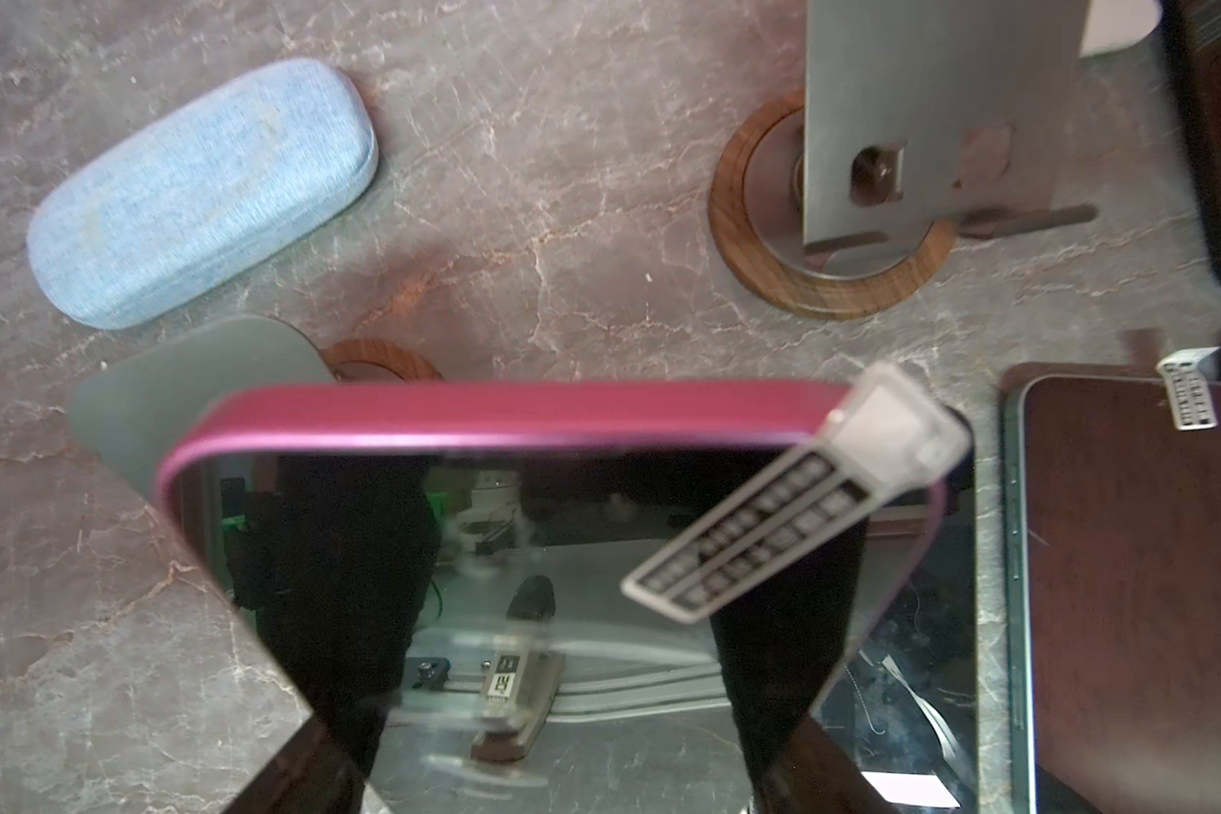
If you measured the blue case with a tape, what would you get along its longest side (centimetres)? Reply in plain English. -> That's around 16.2 cm.
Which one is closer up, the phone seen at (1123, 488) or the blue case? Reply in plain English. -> The phone, it seems.
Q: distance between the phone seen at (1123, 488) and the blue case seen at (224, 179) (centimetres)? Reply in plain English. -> About 35.7 cm, straight-line.
